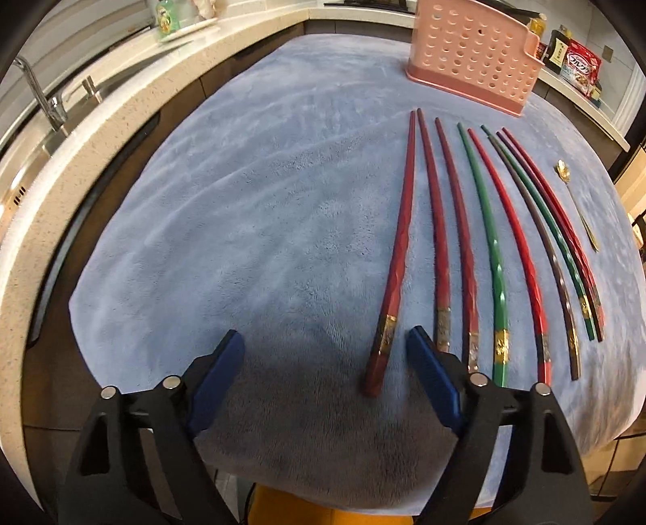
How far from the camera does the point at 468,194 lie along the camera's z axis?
0.16 m

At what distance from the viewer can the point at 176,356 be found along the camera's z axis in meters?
0.11

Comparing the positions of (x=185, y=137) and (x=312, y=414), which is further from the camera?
(x=185, y=137)

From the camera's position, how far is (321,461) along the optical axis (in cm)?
8.9

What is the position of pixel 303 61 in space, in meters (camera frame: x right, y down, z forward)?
(-0.029, -0.290, 0.271)

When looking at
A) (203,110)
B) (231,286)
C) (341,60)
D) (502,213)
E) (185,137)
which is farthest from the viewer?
(341,60)

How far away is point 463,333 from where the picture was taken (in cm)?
11.5

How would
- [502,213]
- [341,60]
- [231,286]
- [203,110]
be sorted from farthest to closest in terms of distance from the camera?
[341,60] → [203,110] → [502,213] → [231,286]

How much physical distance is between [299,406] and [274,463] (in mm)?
34

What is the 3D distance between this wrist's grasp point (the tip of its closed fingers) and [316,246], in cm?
4.4

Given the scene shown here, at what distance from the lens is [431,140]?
182mm

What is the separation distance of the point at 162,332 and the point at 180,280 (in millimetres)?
33

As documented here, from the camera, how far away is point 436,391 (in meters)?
0.07

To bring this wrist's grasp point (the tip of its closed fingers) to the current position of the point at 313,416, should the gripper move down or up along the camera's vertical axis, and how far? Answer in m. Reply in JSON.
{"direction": "down", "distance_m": 0.037}

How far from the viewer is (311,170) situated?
163 mm

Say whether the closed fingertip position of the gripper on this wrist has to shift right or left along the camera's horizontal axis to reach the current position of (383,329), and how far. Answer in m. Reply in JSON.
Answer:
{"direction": "right", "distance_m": 0.029}

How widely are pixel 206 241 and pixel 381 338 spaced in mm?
114

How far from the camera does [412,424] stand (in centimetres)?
9.6

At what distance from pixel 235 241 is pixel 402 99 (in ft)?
0.73

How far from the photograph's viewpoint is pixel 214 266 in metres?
0.13

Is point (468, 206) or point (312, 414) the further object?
point (468, 206)

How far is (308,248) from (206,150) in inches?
5.22

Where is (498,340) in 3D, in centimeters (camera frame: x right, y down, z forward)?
(9.8, 4.4, 11.0)

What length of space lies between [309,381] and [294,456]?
0.132ft

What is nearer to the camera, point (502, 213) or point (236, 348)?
point (236, 348)

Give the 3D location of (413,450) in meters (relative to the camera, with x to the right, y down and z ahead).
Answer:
(0.044, 0.092, 0.090)

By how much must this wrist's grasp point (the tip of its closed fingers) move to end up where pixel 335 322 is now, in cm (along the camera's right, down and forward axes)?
(0.6, -0.5, -1.1)
